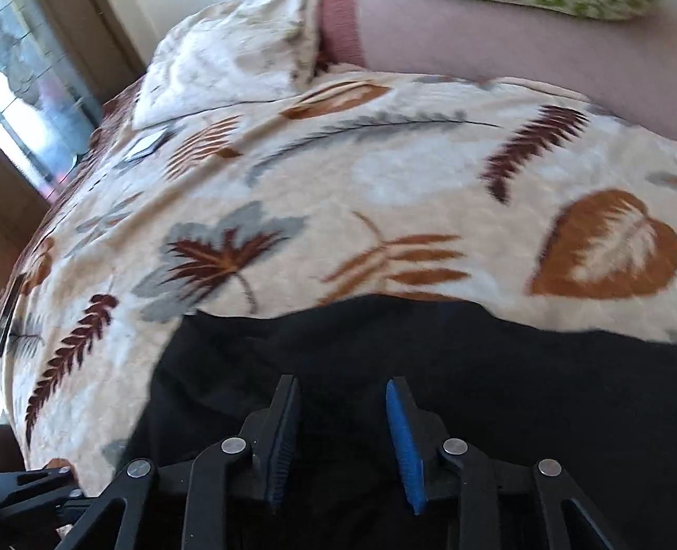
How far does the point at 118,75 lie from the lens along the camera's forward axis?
786 mm

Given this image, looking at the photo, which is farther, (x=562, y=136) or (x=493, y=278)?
(x=562, y=136)

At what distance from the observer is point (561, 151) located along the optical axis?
23.8 cm

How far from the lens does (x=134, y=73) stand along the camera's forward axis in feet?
2.73

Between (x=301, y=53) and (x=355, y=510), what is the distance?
0.56 m

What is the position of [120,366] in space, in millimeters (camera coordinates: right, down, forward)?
(-182, 72, 215)

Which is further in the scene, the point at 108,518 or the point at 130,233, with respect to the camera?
the point at 130,233

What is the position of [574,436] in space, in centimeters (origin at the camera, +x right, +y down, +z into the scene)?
(10.5, 6.9, 10.0)

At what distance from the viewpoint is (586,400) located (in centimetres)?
10.8

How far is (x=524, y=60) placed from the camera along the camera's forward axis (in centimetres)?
31.1

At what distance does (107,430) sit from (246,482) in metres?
0.21

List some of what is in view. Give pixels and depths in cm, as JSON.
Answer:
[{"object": "leaf-patterned blanket", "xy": [397, 191], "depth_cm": 25.2}, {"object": "pants", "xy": [450, 411], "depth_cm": 12.4}, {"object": "pink sheet", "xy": [502, 49], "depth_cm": 31.6}]

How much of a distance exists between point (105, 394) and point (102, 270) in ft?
0.52

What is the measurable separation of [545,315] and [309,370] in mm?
143

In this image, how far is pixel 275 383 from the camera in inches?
5.87

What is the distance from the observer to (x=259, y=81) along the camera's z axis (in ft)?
1.36

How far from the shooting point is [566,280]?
0.17 metres

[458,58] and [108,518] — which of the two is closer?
[108,518]
